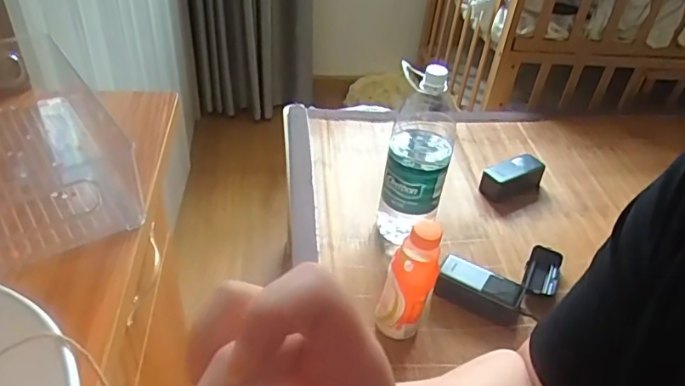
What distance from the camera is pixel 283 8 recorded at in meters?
1.887

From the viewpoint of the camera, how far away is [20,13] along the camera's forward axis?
1.948 feet

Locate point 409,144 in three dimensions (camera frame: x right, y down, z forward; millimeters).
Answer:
(106, -78, 867)

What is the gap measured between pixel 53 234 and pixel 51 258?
23 mm

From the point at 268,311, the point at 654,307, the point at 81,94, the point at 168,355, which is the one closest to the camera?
the point at 268,311

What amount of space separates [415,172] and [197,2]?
122.1cm

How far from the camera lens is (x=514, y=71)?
1.430m

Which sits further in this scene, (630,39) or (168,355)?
(630,39)

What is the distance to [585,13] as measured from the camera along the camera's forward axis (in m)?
1.299

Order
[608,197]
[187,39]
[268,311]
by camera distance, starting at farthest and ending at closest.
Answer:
[187,39], [608,197], [268,311]

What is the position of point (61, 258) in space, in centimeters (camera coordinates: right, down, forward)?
(-21.5, 5.0, 41.7)

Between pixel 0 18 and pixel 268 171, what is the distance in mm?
1286

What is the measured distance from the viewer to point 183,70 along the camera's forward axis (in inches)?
70.20

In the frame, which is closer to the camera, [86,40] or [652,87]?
[86,40]

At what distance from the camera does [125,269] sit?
426mm

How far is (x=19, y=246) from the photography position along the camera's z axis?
414mm

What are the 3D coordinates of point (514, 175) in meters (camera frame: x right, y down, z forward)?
(0.336, -0.034, 1.060)

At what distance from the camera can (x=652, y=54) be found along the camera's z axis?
4.444 feet

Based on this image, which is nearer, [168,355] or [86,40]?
[168,355]

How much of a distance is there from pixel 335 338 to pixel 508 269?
81.1 cm

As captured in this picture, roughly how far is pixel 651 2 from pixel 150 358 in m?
1.303

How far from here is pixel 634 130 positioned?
1.274 metres

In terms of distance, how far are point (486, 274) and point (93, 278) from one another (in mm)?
612
